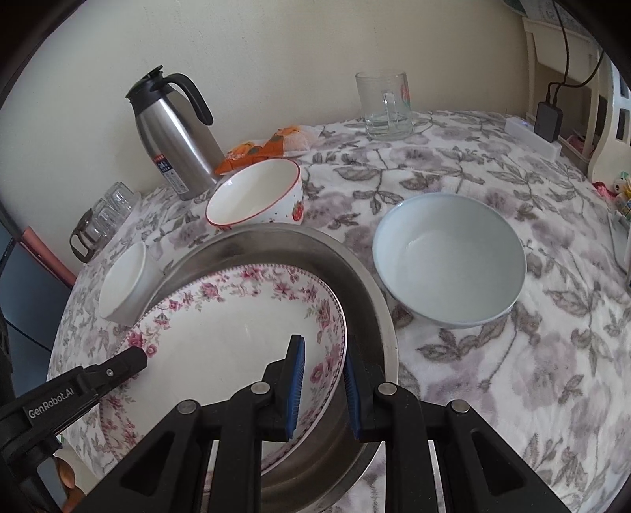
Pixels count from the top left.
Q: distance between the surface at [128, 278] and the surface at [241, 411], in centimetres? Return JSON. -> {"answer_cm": 35.3}
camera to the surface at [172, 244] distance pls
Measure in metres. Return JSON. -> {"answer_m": 0.341}
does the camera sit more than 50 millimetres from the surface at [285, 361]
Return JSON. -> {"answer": true}
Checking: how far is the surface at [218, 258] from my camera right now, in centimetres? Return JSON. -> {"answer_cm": 21.2}
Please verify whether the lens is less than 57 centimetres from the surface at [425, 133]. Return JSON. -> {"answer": true}
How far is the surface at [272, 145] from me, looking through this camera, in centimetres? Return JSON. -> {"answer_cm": 35.5}
